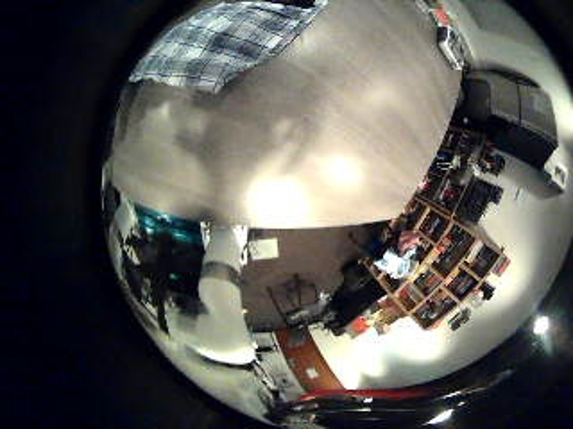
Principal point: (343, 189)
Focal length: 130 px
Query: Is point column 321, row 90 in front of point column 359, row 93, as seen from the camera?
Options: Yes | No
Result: Yes
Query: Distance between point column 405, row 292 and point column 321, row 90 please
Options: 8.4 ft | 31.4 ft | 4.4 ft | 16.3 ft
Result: 8.4 ft
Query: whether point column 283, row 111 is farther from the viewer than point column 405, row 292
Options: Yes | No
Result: No
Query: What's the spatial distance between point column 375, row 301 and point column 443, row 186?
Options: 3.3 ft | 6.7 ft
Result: 6.7 ft
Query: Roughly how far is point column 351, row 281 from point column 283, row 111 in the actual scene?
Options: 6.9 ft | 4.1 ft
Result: 6.9 ft
